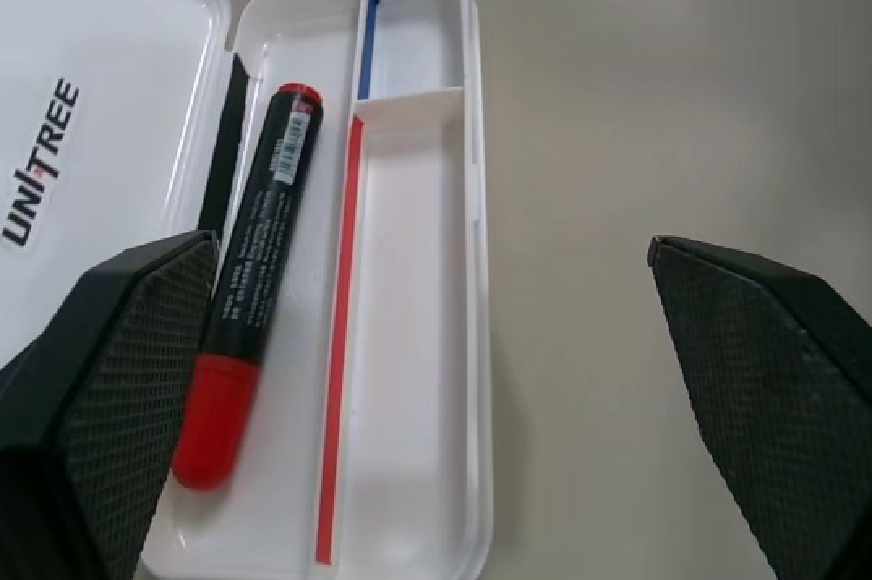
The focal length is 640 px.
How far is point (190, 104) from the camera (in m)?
0.195
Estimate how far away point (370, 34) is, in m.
0.208
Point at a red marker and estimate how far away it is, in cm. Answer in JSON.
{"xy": [222, 389], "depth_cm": 14.9}
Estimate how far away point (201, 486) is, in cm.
14.6
